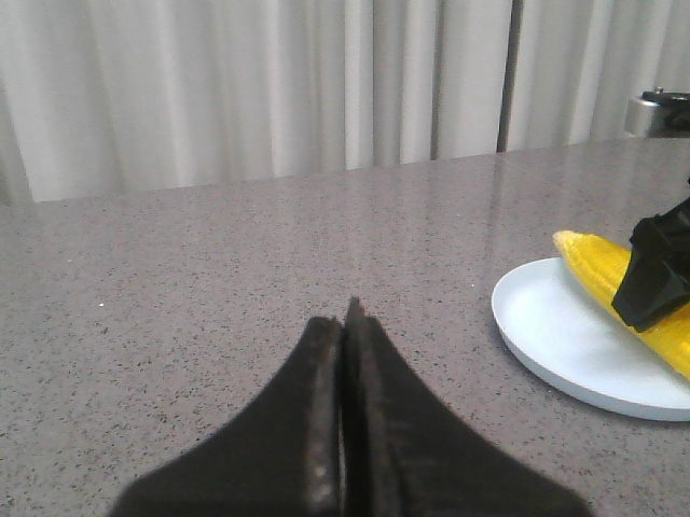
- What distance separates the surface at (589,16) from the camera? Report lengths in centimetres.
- 78.4cm.
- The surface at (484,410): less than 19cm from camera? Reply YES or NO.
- NO
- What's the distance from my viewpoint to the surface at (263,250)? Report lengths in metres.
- The depth is 0.544m.
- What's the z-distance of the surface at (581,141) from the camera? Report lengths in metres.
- About 0.863m.
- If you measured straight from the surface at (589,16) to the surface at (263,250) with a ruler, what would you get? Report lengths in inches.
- Estimated: 23.8in.
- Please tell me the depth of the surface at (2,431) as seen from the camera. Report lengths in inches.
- I'd estimate 12.9in.
